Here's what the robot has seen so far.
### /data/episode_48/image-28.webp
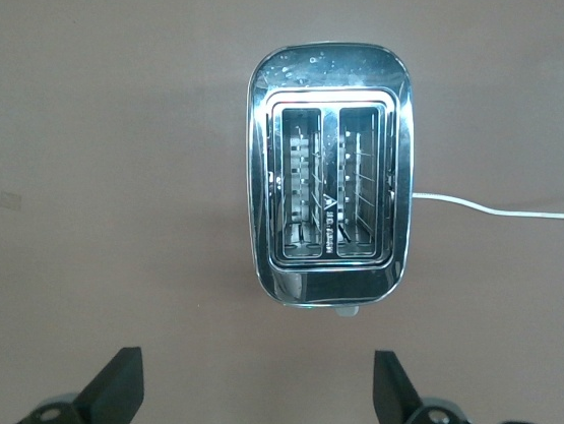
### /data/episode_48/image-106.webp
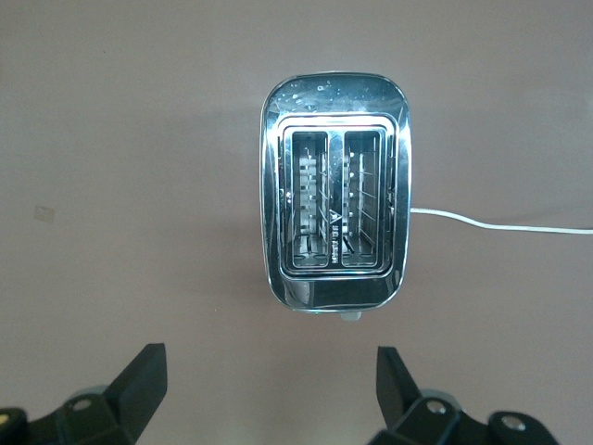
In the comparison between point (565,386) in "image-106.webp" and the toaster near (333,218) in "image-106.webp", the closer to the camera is the toaster near (333,218) in "image-106.webp".
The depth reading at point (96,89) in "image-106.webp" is 0.519 m.
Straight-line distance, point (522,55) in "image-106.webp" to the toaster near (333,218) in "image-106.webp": 0.401 m.
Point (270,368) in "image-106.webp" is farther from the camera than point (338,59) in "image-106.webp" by 0.081 m.
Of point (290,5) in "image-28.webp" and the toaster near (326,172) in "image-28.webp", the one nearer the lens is the toaster near (326,172) in "image-28.webp".
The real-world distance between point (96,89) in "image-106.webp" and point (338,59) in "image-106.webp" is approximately 0.357 m.
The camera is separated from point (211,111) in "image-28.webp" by 0.533 m.
